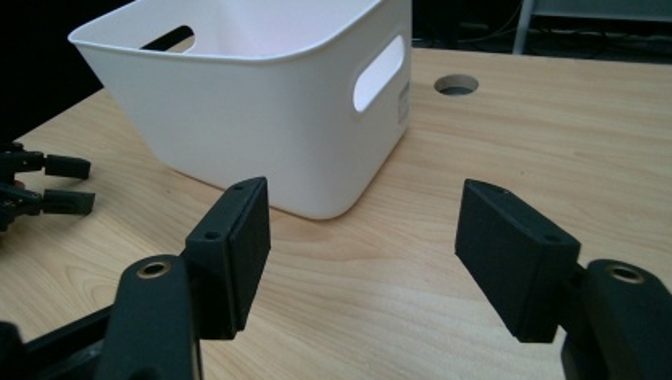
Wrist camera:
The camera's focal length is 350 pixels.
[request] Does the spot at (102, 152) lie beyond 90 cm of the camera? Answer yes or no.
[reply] No
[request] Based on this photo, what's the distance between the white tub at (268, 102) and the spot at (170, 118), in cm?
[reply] 11.8 cm
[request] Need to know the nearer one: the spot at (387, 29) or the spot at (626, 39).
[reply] The spot at (387, 29)
